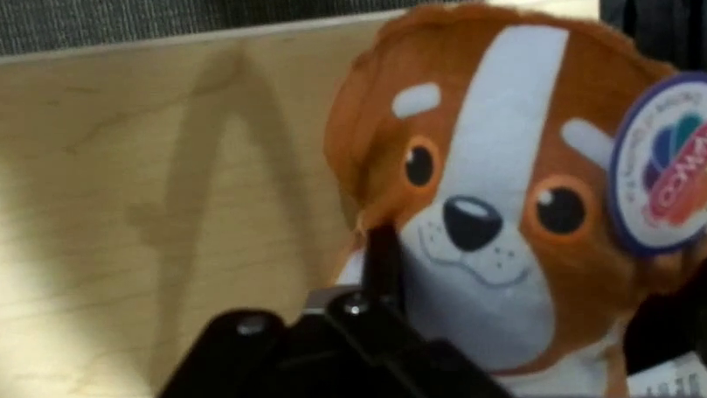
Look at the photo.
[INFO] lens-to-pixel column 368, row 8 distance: 36.9 inches
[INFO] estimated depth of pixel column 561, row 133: 5.1 inches
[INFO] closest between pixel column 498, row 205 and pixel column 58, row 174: Pixel column 498, row 205
